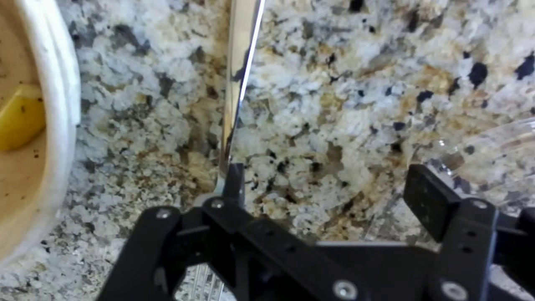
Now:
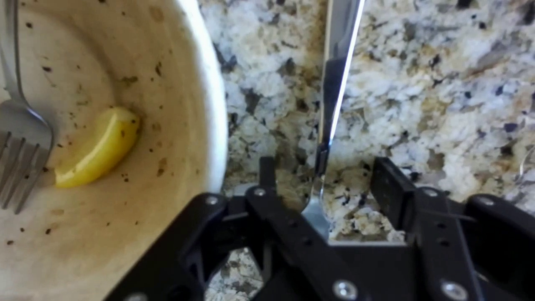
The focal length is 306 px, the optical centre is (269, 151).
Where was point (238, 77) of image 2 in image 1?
[152, 61]
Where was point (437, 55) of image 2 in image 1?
[333, 54]
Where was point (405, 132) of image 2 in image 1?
[306, 124]
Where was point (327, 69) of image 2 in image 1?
[232, 59]
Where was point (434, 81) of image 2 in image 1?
[331, 78]
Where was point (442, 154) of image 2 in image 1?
[340, 147]
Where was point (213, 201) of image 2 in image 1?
on the gripper
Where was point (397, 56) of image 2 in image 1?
[297, 52]
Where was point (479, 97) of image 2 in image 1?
[371, 96]
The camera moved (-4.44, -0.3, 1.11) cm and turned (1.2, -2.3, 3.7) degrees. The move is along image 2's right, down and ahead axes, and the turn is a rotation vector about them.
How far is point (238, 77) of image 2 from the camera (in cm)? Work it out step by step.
Same point in image 1: (152, 61)
Lens distortion: small
Corrected for the turn = (152, 61) rotated by (-1.2, 2.3, -3.7) degrees = (161, 76)
Shift in x = 161 - 238 = -77 px
Pixels from centre = 161 - 269 = -108 px
Depth = (focal length * move right - pixels from centre * move ahead) / shift = (306 * (-4.44) - (-108) * 1.11) / (-77) = (-1358.64 - (-119.88)) / (-77) = -1238.76 / (-77) = 16.1 cm
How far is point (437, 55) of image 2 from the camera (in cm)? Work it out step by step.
Same point in image 1: (333, 54)
Lens distortion: small
Corrected for the turn = (333, 54) rotated by (-1.2, 2.3, -3.7) degrees = (339, 56)
Shift in x = 339 - 437 = -98 px
Pixels from centre = 339 - 269 = 70 px
Depth = (focal length * move right - pixels from centre * move ahead) / shift = (306 * (-4.44) - 70 * 1.11) / (-98) = (-1358.64 - 77.7) / (-98) = -1436.34 / (-98) = 14.7 cm
